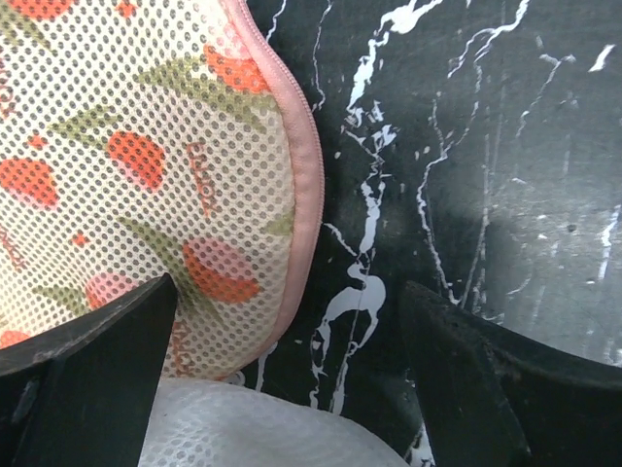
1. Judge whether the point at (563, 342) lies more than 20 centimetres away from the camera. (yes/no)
No.
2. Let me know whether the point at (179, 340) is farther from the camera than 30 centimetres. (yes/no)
No.
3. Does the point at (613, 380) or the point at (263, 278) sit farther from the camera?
point at (263, 278)
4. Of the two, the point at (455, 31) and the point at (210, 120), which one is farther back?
point at (455, 31)
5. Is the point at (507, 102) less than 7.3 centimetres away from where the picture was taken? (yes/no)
No.
